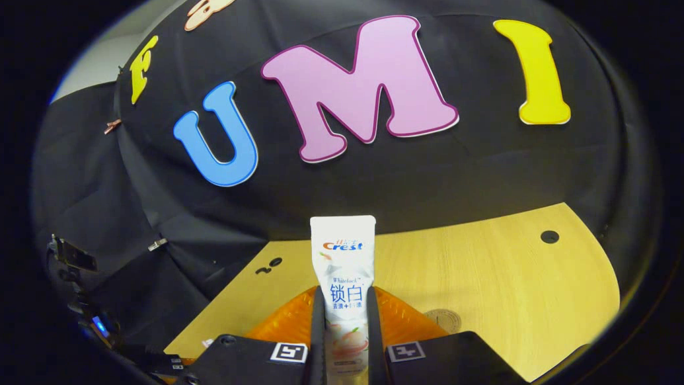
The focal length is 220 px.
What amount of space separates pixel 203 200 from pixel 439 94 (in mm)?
849

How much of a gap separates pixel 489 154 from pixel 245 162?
619 mm

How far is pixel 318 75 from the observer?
0.371m

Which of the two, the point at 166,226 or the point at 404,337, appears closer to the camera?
the point at 404,337

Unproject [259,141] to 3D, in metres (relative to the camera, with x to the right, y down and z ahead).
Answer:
(-0.208, -0.147, 0.495)

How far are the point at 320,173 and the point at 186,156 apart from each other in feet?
1.586

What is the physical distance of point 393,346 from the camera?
0.198ft

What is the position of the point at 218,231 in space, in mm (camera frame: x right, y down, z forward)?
(-546, 194, 813)

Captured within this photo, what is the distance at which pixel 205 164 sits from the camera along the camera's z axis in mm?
573

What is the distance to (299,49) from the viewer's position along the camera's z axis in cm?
34.0

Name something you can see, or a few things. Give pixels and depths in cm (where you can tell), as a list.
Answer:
- coaster (443, 320): 29.0 cm
- toothpaste (343, 296): 12.1 cm
- desktop (514, 283)

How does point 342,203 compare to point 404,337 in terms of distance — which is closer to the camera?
point 404,337

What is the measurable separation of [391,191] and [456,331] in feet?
1.275

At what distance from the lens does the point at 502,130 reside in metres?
0.349

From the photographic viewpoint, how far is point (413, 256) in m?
0.502

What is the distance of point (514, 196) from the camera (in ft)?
1.417

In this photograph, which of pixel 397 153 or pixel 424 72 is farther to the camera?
pixel 397 153

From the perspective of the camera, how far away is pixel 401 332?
76mm
